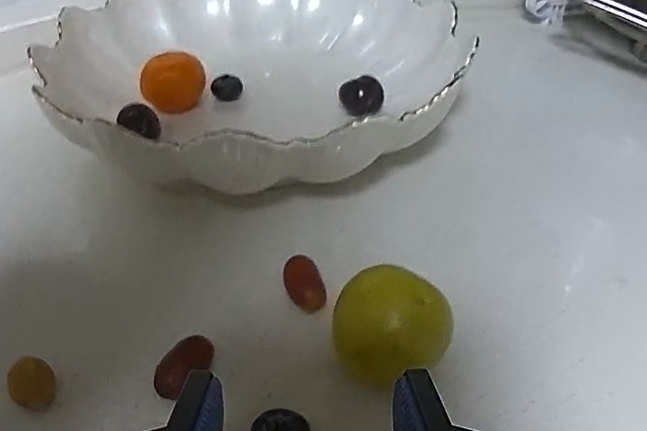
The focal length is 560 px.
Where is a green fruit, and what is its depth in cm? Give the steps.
Location: (392, 325)
Opposite edges: (358, 381), (420, 276)
Size in the image = sqrt((420 - 358)^2 + (381 - 276)^2) = 122 px
Actual size ≈ 4.8 cm
Depth = focal length * actual size / size in the image = 560 * 4.8 / 122 = 22.0 cm
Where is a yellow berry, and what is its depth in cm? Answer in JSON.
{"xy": [30, 382], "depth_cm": 20.6}
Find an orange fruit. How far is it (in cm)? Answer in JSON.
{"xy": [173, 81], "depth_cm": 34.8}
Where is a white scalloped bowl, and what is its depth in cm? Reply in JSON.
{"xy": [250, 165], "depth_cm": 25.8}
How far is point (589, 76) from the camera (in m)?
0.45
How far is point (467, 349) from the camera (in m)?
0.24
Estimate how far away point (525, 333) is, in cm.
24.6
